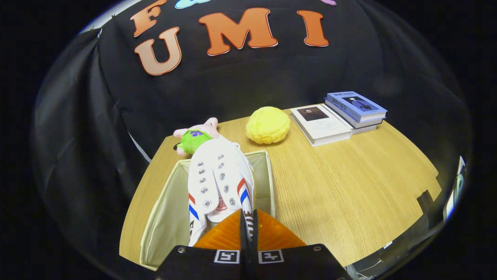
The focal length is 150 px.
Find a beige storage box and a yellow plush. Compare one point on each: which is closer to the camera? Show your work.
Beige storage box: at (166, 235), depth: about 19.0 cm
Yellow plush: at (267, 126), depth: about 47.5 cm
Compare the depths: 19.0 < 47.5
Closer: beige storage box
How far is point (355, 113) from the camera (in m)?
0.432
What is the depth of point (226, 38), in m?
0.545
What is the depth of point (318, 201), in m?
0.310
